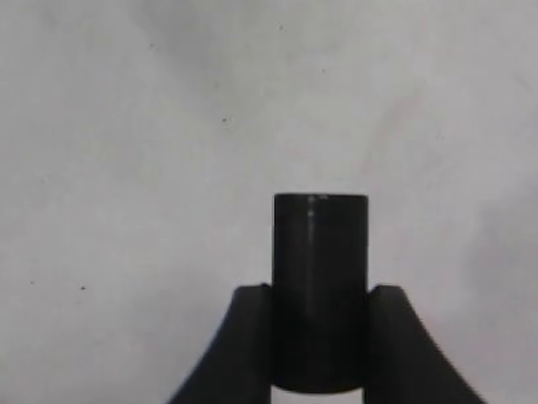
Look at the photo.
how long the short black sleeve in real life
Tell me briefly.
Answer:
3.3 cm end to end.
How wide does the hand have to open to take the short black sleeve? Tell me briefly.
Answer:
Somewhere near 1.6 cm.
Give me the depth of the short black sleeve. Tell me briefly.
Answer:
Looks like 11.2 cm.
